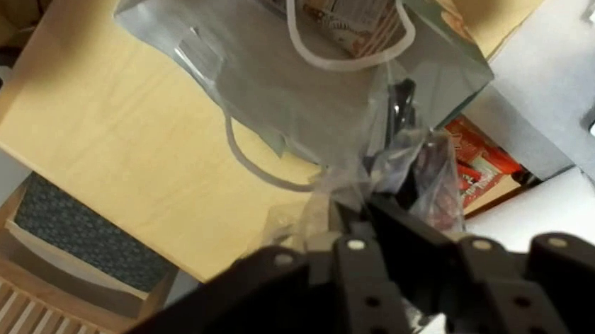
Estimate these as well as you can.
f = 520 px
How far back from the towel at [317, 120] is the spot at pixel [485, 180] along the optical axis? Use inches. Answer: No towel in view.
What is the depth value of the bag at [276, 77]? Use inches. Answer: 16.1 inches.
